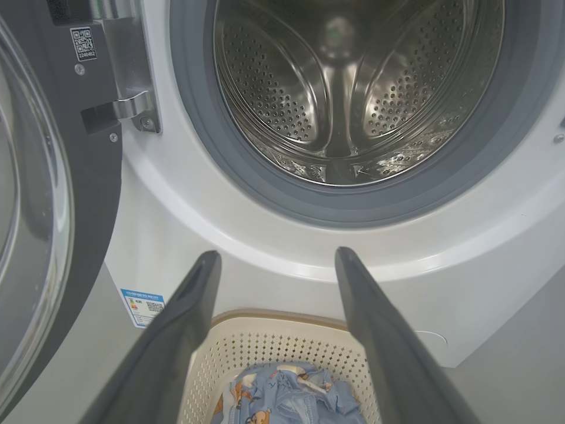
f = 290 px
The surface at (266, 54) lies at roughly 508 millimeters from the camera.
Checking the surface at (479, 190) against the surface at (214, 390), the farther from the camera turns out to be the surface at (214, 390).
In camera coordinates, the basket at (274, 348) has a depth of 456 millimeters.
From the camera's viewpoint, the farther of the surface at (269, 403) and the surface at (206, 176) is the surface at (269, 403).
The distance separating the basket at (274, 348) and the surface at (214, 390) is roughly 104 millimeters.
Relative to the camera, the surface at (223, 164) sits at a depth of 297 millimeters.
